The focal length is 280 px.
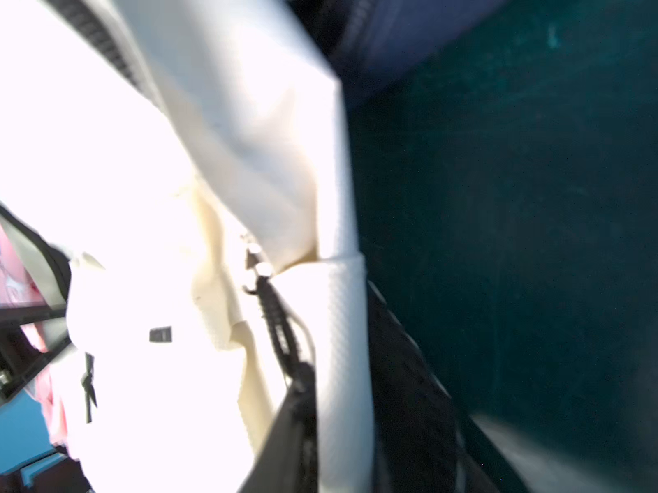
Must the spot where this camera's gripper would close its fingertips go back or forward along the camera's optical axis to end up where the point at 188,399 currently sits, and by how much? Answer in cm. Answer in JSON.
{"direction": "forward", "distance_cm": 7.1}

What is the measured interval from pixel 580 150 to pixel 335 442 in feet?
0.301

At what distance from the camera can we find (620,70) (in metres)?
0.066

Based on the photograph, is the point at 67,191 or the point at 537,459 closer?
the point at 537,459

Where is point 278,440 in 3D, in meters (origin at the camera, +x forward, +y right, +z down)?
(0.068, -0.012, 0.044)

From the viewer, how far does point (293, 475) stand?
0.063 m

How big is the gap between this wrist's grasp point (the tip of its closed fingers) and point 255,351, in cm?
6.4

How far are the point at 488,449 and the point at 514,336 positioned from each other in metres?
0.042

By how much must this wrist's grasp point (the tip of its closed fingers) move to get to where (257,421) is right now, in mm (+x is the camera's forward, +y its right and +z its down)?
(50, -36, 38)

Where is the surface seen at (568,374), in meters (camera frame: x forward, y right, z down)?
(0.086, 0.072, 0.036)

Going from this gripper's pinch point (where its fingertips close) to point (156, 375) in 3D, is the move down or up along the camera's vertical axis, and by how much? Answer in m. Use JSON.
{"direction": "down", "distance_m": 0.031}

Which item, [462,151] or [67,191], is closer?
[462,151]

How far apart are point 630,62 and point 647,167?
0.023m

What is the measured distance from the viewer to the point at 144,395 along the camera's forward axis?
7.66 inches

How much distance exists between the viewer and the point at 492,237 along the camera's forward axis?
90 mm

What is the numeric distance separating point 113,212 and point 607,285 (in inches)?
8.33

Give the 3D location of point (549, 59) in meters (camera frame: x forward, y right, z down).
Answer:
(0.072, 0.057, -0.045)

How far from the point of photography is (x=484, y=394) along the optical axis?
101 mm

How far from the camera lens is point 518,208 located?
0.276ft

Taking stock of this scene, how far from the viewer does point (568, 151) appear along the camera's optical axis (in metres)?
0.075

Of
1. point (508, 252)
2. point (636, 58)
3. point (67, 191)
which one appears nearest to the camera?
point (636, 58)

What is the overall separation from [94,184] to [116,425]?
193 millimetres

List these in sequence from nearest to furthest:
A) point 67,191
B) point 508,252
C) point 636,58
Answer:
1. point 636,58
2. point 508,252
3. point 67,191

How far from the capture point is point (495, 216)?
0.290 feet

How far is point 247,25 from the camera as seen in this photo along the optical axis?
0.052 metres

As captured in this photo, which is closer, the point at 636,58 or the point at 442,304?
the point at 636,58

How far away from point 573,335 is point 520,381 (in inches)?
0.85
